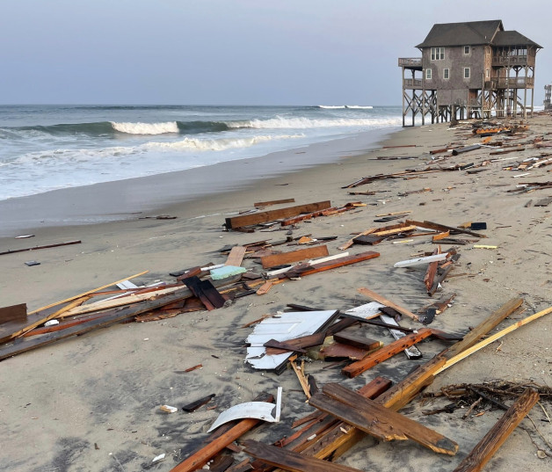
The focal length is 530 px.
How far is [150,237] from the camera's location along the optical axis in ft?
30.1

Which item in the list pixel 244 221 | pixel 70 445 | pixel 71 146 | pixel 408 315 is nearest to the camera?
pixel 70 445

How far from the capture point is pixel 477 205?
8969mm

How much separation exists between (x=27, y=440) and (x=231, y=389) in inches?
52.8

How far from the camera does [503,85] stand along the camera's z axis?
45.1m

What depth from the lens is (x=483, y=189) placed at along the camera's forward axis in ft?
33.9

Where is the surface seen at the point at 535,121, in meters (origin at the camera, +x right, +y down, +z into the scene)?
(17.29, -7.61, 35.16)

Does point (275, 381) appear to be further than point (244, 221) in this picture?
No

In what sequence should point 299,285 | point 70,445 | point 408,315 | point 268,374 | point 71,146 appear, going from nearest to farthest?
point 70,445, point 268,374, point 408,315, point 299,285, point 71,146

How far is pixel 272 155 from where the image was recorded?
26.0 metres

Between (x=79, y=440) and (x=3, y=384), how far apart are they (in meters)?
1.18

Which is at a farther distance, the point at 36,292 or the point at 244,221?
the point at 244,221

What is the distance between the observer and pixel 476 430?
9.91ft

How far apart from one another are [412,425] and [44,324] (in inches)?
150

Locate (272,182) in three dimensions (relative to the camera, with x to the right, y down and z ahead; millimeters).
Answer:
(-118, -1605, 15812)

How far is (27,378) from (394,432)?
115 inches

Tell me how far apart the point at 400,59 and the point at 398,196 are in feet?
132

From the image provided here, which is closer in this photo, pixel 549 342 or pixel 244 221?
pixel 549 342

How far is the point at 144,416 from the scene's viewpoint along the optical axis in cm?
354

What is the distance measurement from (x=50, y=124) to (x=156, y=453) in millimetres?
53398

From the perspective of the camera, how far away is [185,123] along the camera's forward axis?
52750 mm

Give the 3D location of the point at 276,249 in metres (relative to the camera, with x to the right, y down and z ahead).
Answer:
(0.01, 0.19, 7.48)

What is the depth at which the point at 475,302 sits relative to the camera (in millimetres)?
4863
